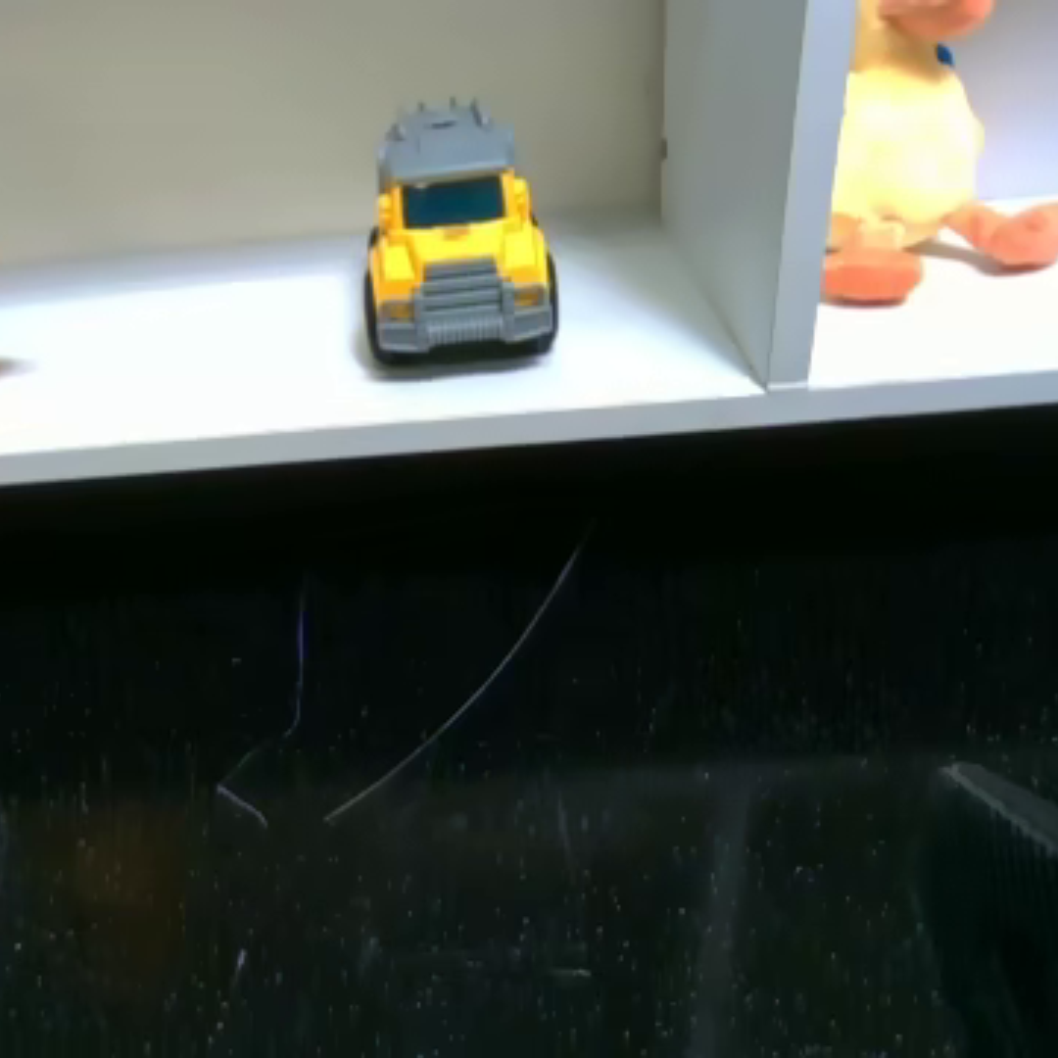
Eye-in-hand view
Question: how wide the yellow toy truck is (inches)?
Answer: 2.1

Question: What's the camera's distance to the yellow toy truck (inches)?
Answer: 11.7

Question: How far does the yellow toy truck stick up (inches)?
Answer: 2.7

